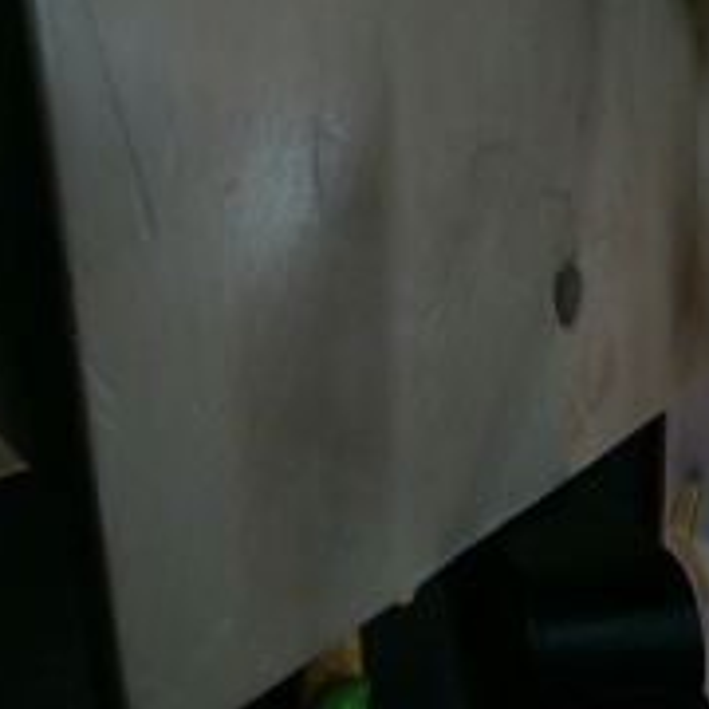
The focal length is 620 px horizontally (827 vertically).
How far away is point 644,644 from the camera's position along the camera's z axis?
72mm

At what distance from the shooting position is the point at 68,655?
14.6cm

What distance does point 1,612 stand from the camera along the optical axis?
136 mm

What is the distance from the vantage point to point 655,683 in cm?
7.2

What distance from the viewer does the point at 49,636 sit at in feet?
0.47

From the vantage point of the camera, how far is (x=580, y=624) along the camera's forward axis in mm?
72

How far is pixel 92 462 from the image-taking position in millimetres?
47

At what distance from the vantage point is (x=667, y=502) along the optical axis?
350mm

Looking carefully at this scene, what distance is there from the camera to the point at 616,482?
32.5 cm
